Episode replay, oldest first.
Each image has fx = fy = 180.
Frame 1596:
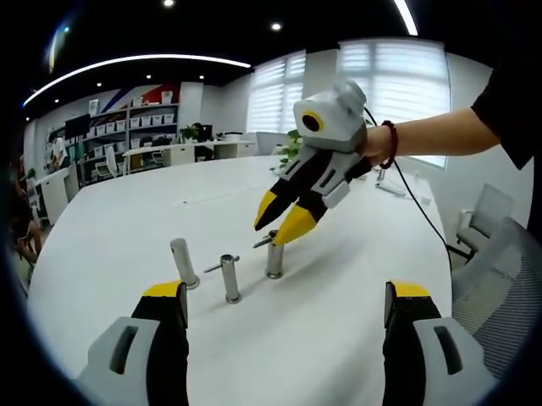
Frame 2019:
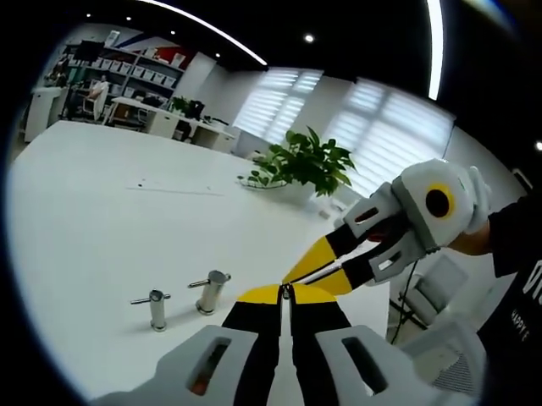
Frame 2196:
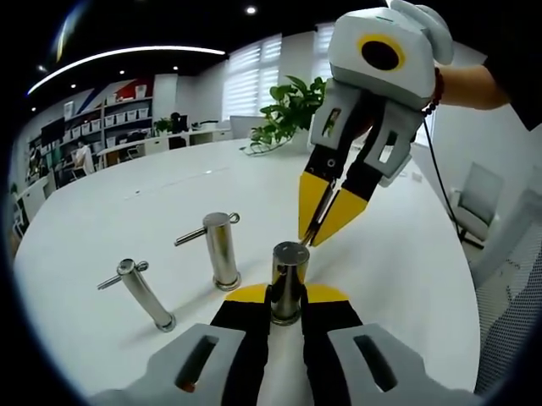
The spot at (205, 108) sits 4.421 metres from the camera.
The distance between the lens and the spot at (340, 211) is 0.113 metres.
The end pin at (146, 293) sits 0.074 metres from the camera.
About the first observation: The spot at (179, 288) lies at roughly 0.085 metres from the camera.
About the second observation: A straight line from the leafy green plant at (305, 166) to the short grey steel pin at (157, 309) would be 0.738 metres long.
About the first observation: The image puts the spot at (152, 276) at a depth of 0.187 metres.
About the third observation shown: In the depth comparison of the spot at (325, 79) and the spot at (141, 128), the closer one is the spot at (325, 79).
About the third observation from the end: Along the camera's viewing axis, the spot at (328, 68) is 2.358 metres out.
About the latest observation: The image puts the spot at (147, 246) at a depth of 0.167 metres.
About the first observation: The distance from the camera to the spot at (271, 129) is 3.780 metres.
